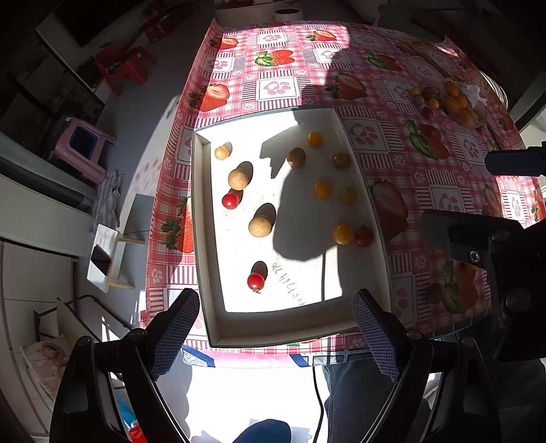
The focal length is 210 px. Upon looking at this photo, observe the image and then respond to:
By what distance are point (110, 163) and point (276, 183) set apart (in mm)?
1403

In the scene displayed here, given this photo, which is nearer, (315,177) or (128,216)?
(315,177)

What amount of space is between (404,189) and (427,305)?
164mm

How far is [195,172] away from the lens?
257 mm

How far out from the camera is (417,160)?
0.259 meters

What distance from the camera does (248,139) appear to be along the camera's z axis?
0.288 meters

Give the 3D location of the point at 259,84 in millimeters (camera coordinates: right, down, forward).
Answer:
(-28, -274, 320)

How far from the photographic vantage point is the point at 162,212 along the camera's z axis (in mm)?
243

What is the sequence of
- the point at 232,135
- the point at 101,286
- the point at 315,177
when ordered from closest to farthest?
1. the point at 315,177
2. the point at 232,135
3. the point at 101,286

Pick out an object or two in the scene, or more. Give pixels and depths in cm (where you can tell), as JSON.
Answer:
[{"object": "white tray", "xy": [204, 238], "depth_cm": 25.8}, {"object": "table", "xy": [450, 99]}]

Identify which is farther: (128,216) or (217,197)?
(128,216)

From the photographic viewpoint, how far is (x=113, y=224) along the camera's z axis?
3.047 ft

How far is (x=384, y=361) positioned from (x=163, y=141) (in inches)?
50.73

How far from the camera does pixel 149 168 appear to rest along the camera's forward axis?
3.190ft

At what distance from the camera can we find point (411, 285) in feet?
0.740

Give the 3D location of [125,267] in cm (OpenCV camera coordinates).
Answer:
(-77.1, 18.1, 87.3)

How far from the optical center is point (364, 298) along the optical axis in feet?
0.299

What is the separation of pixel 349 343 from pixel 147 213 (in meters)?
1.033
